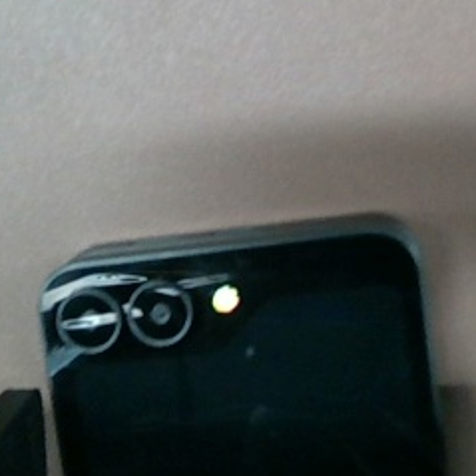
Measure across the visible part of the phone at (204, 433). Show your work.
True size ≈ 6.9 cm
Edge pixels: (61, 449), (435, 408)
Size in the image = sqrt((435 - 61)^2 + (449 - 408)^2) = 376 px
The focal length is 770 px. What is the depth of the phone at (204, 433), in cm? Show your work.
Depth = focal length * true size / size in the image = 770 * 6.9 / 376 = 14.1 cm
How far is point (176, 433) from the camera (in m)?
0.140
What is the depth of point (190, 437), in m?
0.140
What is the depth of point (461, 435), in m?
0.155
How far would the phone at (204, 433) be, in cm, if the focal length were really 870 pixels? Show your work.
Depth = focal length * true size / size in the image = 870 * 6.9 / 376 = 16.0 cm
